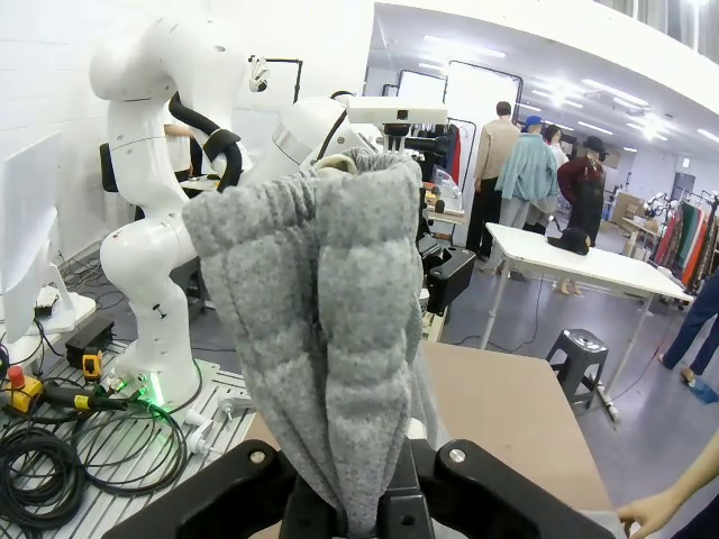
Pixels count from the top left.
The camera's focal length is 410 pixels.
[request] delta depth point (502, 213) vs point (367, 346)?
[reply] 3738 mm
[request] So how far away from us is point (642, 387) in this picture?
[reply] 2361 mm
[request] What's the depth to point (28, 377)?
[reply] 654 mm
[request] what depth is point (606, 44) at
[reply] 3018 mm
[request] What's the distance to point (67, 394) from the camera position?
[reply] 653 mm
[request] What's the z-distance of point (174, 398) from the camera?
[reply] 770 mm
